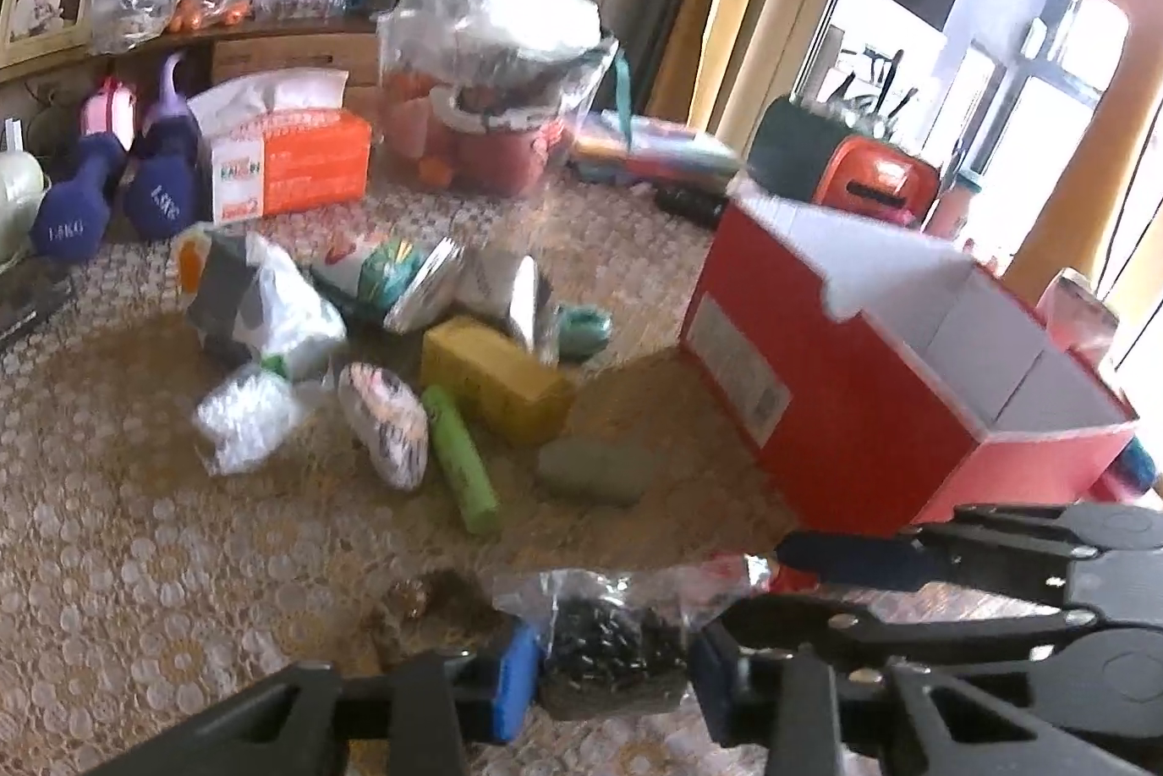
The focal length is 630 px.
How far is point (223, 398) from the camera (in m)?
0.234
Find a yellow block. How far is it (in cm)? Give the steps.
Position in the image: (494, 380)
Opposite edges: (425, 334), (563, 424)
Span in the image = √((563 − 425)² + (424 − 334)²) = 165 px
Actual span ≈ 8.2 cm
Distance from the camera = focal length × actual span / span in the image = 630 × 8.2 / 165 = 31.3 cm
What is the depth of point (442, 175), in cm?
49.0
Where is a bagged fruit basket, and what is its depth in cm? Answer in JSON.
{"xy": [494, 59], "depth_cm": 40.4}
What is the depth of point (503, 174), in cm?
49.8
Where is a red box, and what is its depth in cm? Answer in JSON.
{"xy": [893, 388], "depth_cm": 25.9}
